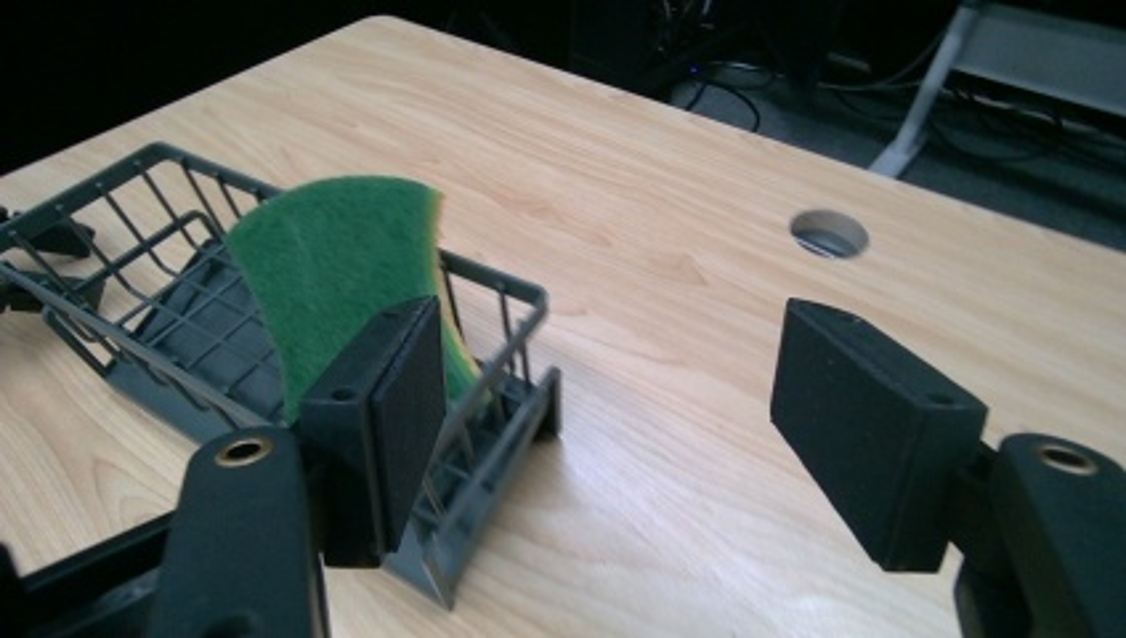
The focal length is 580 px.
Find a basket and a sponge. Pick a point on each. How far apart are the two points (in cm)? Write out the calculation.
Basket: at (184, 315), depth ≈ 29.7 cm
Sponge: at (333, 245), depth ≈ 19.9 cm
Offset across the image ≈ 11.8 cm
Depth offset = 29.7 − 19.9 = 9.8 cm
Total distance = √(offset across the image² + depth offset²) = √(11.8² + 9.8²) = 15.3 cm
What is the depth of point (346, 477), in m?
0.071
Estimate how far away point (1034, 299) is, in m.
0.338
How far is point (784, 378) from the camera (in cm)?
9.7
